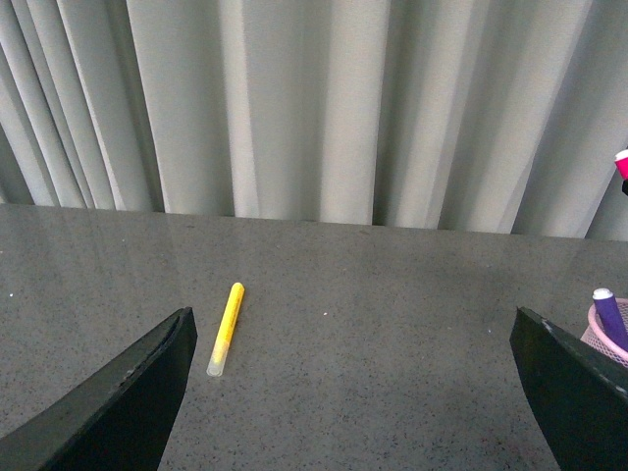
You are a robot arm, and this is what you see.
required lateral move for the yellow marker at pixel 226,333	Left.
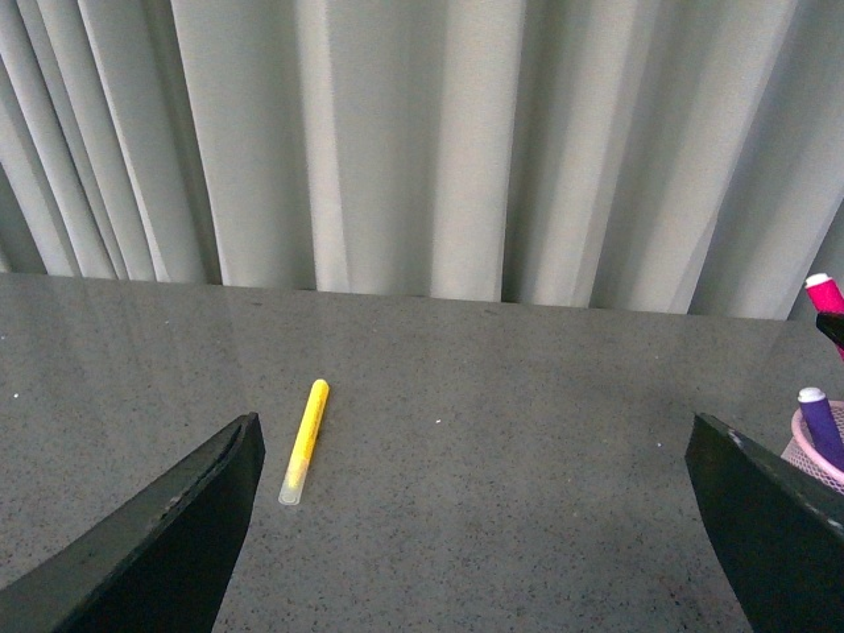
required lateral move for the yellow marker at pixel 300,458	Left.
